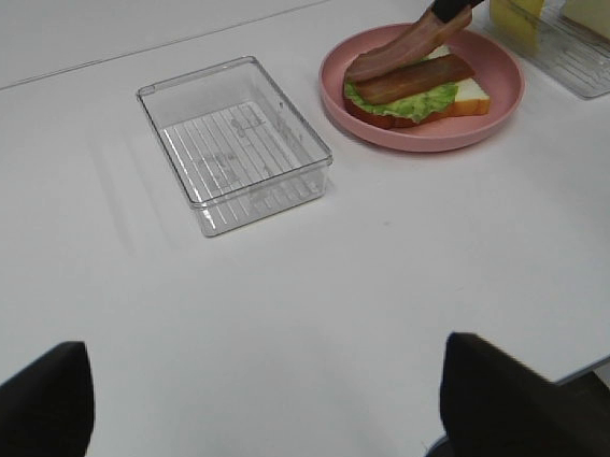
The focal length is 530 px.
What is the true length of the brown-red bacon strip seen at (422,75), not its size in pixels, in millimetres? 123 millimetres
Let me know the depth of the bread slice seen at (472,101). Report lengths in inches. 21.4 inches
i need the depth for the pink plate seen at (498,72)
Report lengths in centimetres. 57.8 centimetres
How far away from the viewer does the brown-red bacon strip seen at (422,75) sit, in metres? 0.559 metres
